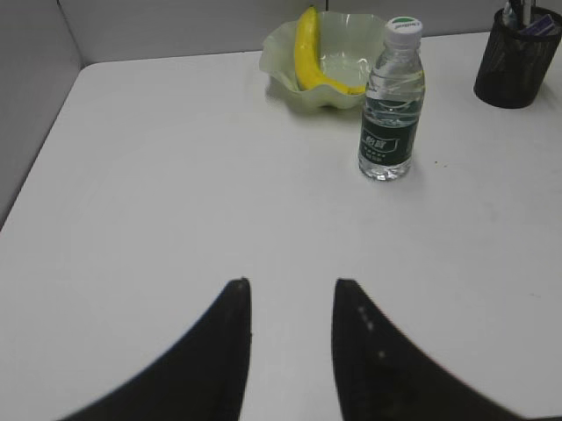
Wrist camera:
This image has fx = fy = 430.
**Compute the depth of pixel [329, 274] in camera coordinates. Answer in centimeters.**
40.7 cm or so.

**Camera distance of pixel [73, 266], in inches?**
Maybe 16.9 in.

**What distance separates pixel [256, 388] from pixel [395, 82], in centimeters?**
~29.0 cm

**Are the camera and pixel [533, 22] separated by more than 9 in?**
yes

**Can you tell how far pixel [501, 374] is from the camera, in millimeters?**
About 336 mm.

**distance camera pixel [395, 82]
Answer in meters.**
Estimated at 0.399 m.

